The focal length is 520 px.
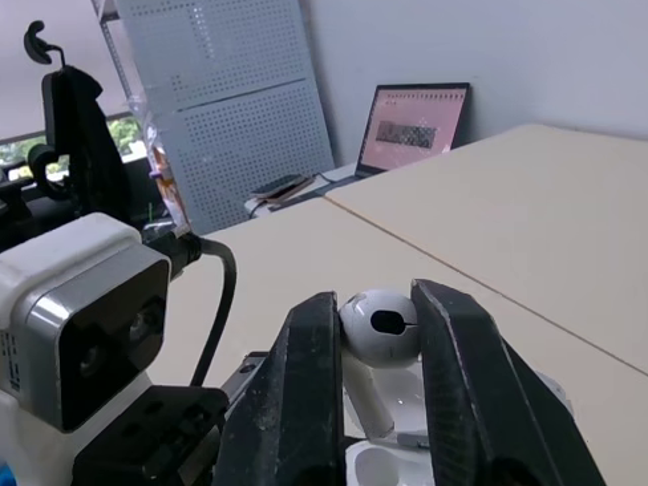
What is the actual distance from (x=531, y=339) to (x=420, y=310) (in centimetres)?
30.7

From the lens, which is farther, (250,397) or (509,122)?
(509,122)

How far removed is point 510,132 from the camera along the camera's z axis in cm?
82.8

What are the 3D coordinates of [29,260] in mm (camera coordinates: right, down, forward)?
(-72, 5, 127)

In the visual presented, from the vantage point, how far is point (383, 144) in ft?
3.717

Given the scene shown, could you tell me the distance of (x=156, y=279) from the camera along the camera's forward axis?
14.9 centimetres

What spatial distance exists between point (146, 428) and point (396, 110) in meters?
1.024

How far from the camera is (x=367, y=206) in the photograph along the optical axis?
0.667m

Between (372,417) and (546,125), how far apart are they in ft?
2.661

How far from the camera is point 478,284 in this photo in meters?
0.441

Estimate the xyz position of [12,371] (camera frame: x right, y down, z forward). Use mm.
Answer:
(-77, 32, 126)

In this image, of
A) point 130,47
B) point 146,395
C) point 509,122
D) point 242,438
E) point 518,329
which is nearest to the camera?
point 242,438

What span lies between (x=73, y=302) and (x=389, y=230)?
1.581 ft

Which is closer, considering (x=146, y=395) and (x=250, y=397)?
(x=250, y=397)

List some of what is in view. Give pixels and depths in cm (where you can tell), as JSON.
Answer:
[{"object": "glossy white earbud", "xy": [380, 327], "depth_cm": 9.4}, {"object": "pale beige tabletop", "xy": [598, 223]}, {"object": "open laptop", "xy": [413, 129], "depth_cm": 103.5}, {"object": "white plastic earbud case", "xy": [388, 473], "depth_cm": 11.3}]

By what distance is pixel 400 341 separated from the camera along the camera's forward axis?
0.092 meters

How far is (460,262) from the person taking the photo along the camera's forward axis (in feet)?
1.591

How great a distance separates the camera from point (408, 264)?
49.8cm
